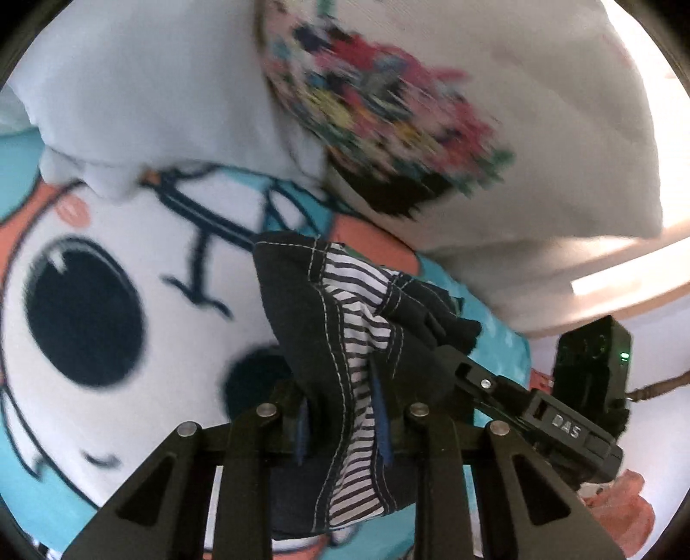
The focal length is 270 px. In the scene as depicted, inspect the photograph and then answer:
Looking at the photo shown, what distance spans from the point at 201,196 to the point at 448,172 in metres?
0.186

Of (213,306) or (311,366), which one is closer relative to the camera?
(311,366)

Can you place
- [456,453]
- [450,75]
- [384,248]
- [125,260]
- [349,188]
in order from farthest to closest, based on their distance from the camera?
[384,248] > [349,188] > [125,260] > [450,75] > [456,453]

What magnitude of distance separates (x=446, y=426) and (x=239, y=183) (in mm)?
227

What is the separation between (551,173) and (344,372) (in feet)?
0.545

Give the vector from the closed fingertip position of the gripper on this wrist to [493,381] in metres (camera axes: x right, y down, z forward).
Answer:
(0.091, 0.021, 0.003)

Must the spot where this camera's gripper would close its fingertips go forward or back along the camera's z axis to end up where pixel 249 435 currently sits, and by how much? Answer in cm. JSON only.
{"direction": "back", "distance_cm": 6.8}

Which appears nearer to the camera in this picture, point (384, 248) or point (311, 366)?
point (311, 366)

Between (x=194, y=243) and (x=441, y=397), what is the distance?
0.198 meters

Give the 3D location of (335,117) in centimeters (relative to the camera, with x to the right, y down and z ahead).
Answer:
(-0.5, -10.9, 14.3)

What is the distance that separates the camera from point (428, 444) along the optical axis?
61 mm

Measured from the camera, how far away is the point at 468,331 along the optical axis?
155 mm

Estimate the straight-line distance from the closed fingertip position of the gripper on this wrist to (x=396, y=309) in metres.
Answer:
0.039

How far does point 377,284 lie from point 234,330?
112 mm

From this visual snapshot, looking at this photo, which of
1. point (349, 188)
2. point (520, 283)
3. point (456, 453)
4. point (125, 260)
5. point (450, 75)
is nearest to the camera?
point (456, 453)

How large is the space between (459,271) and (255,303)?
0.356 meters

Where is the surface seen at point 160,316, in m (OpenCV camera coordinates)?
(-0.125, 0.019, 0.150)

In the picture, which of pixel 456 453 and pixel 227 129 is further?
pixel 227 129

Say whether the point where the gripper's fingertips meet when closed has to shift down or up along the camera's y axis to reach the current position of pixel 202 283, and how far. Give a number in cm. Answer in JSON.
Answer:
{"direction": "up", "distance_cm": 3.9}

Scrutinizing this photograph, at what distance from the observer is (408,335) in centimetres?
13.8

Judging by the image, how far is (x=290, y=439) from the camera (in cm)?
6.6

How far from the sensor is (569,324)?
1.700 feet

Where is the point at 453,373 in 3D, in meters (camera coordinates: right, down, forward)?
(0.065, 0.050, 0.141)

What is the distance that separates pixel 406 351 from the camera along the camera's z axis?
0.134 m

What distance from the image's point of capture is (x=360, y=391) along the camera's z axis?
11.7 cm

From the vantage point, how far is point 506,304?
49.8 centimetres

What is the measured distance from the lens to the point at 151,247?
0.154 m
